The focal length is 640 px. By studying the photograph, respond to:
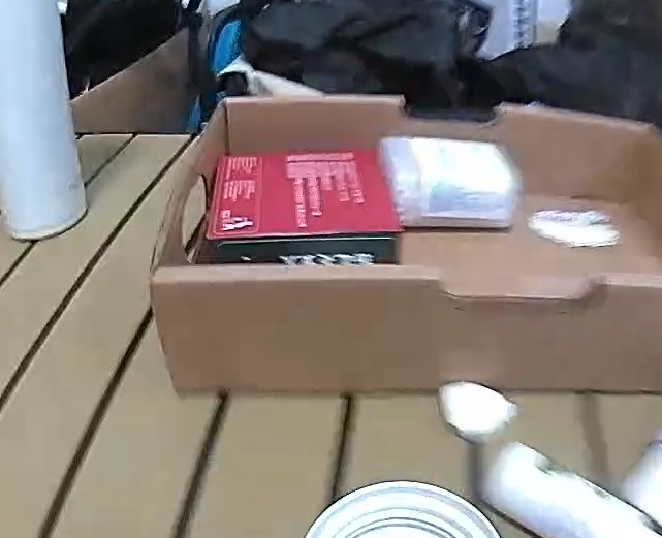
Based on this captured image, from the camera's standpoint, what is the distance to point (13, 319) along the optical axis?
1.118ft

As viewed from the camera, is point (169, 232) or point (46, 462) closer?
point (46, 462)

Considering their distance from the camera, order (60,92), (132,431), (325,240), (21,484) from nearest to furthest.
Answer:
(21,484)
(132,431)
(325,240)
(60,92)

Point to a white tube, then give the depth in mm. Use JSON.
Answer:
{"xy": [593, 519], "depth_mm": 213}

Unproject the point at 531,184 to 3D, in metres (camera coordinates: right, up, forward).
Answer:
(0.145, 0.066, 0.454)

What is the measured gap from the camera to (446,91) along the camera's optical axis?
1.901ft

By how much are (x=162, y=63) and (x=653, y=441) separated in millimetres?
718

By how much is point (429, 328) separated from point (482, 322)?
0.076ft

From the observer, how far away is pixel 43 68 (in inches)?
14.18

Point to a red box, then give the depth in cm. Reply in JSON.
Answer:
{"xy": [304, 204], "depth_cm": 36.2}

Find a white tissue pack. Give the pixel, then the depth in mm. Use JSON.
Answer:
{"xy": [453, 179], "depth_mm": 384}

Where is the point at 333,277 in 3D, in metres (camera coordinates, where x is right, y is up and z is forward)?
(0.001, -0.003, 0.254)

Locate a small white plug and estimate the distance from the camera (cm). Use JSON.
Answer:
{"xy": [476, 406], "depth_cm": 27.5}

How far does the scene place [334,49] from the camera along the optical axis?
0.64 metres

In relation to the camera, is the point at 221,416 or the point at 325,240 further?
the point at 325,240

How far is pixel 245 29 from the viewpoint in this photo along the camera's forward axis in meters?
0.62

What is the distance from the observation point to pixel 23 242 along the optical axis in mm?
409

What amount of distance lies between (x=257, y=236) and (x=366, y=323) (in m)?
0.10

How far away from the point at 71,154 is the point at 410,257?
0.783 ft

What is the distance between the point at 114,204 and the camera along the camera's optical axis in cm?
44.5

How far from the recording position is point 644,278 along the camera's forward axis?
0.26 meters

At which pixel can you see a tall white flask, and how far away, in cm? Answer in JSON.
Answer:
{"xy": [20, 86], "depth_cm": 35.3}

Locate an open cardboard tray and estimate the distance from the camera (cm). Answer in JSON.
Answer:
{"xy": [469, 344], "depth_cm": 27.6}
